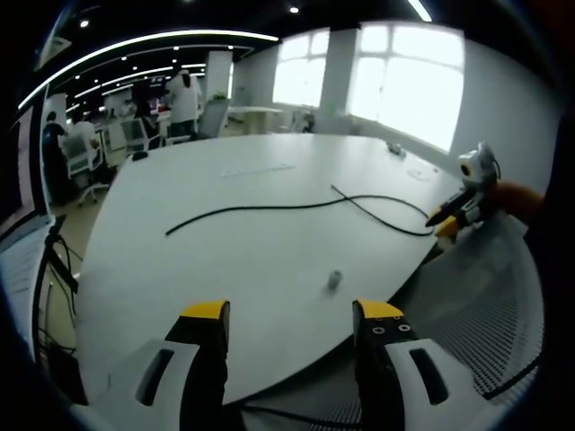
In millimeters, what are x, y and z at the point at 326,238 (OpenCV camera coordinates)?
(78, 46, 408)

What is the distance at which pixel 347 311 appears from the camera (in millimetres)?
267

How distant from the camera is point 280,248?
0.37 meters

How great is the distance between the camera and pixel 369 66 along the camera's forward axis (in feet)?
6.30

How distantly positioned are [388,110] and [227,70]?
4361 mm

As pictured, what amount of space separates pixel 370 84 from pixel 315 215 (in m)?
2.69

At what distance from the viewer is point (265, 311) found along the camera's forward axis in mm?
256

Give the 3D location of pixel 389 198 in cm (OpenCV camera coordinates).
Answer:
(35.7, -6.7, 61.9)

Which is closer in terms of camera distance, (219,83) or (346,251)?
(346,251)

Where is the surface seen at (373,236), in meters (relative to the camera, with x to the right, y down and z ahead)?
(0.201, 0.047, 0.431)

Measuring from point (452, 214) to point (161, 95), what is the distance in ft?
11.44

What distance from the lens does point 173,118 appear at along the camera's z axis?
6.251ft

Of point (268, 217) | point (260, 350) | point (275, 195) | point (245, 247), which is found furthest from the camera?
point (275, 195)

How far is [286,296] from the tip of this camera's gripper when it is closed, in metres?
0.18

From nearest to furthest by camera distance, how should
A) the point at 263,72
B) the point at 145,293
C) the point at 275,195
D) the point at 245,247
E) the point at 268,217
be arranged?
the point at 145,293
the point at 245,247
the point at 268,217
the point at 275,195
the point at 263,72

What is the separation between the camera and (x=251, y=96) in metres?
4.55

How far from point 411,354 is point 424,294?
0.30 meters

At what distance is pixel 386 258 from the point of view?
1.223ft

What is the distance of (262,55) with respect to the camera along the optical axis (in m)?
3.61

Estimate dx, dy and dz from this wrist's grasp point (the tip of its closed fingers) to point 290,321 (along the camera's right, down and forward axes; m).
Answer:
(-0.003, 0.093, 0.131)

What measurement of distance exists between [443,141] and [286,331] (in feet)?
8.00

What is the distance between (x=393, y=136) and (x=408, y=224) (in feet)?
7.10

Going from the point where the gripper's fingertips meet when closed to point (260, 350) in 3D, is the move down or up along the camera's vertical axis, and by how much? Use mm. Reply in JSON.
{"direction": "down", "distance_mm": 117}

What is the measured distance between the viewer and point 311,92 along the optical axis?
2975 millimetres

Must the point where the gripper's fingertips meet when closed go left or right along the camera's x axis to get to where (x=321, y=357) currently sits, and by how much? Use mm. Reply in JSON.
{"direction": "right", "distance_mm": 38}

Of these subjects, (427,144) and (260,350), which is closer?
(260,350)
